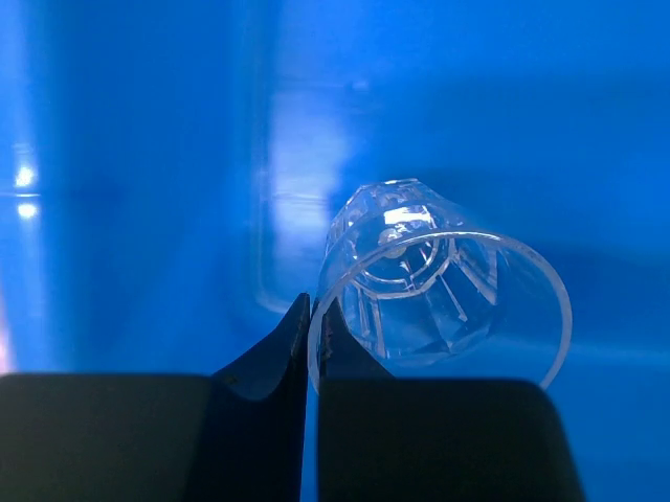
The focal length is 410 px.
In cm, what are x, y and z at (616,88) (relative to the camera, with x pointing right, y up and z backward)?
(16.0, 9.5, -23.1)

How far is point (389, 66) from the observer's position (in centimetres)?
23.9

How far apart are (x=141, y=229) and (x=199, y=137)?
67 mm

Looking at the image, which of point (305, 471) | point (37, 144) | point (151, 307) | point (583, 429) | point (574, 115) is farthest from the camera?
point (574, 115)

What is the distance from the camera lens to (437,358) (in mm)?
230

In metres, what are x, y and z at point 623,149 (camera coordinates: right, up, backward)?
(0.169, 0.062, -0.238)

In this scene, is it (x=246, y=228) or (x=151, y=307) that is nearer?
(x=151, y=307)

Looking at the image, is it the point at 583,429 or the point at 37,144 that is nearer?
the point at 37,144

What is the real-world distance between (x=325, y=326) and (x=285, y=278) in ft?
0.540

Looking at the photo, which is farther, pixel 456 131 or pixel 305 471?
pixel 456 131

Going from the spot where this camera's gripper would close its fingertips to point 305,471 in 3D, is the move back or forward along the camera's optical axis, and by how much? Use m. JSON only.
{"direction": "back", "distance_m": 0.083}

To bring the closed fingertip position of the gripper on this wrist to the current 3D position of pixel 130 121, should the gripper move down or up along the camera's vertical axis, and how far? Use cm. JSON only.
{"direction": "up", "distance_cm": 6.7}

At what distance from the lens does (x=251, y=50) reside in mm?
241

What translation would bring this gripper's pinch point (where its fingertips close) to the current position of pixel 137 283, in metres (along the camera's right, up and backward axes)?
(-0.074, 0.005, -0.017)

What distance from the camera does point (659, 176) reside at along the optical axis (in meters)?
0.239

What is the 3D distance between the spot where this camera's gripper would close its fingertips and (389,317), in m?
0.099

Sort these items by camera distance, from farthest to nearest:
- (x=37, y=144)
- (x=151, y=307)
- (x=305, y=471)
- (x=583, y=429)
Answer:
(x=583, y=429) → (x=151, y=307) → (x=37, y=144) → (x=305, y=471)

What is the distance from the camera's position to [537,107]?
0.776ft

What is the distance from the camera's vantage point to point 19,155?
0.123 m

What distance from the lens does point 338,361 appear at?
0.085m

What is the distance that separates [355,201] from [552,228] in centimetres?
12.2

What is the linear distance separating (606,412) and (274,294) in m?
0.203

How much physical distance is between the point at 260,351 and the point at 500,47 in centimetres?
22.7

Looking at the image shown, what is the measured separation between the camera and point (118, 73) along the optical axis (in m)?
0.147

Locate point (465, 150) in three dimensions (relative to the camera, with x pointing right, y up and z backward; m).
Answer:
(0.078, 0.063, -0.245)

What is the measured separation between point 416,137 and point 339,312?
0.519 ft

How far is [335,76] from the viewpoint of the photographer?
0.794 ft
